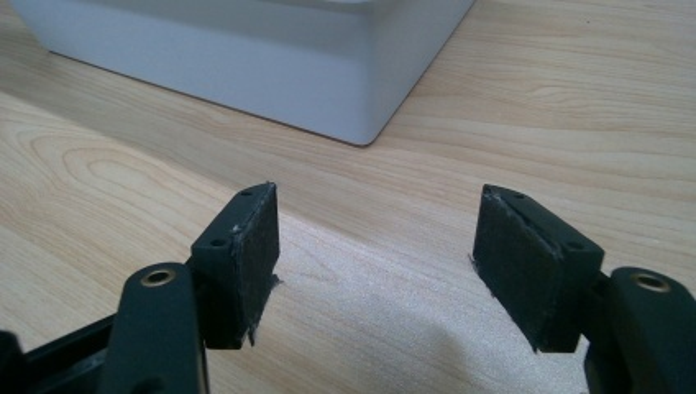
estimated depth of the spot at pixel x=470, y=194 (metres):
0.16
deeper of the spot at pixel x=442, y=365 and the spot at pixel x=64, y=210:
spot at pixel x=64, y=210
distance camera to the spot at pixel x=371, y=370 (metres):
0.11
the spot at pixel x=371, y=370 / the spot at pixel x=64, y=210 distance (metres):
0.16
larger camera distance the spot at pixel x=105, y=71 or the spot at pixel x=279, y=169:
spot at pixel x=105, y=71
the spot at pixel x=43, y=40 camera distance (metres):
0.27
